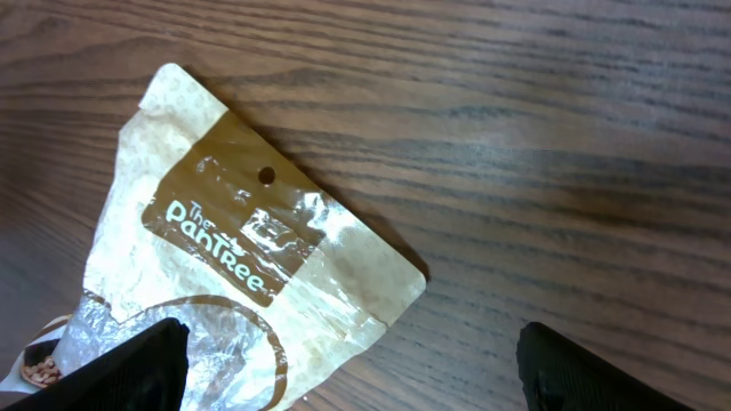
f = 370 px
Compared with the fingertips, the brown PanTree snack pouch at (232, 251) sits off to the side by 6 centimetres left.
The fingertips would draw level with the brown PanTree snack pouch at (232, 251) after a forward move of 6 centimetres.
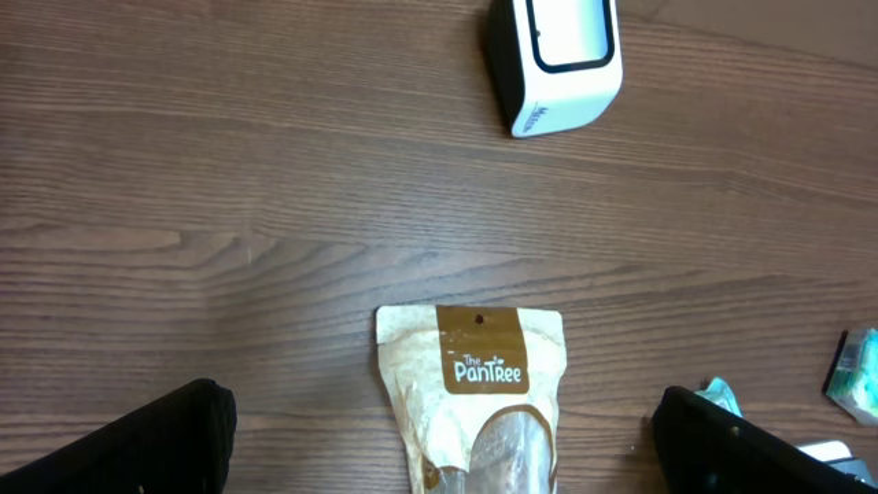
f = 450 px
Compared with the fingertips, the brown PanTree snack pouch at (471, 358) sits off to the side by 2 centimetres right.
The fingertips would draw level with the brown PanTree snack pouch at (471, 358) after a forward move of 18 centimetres.
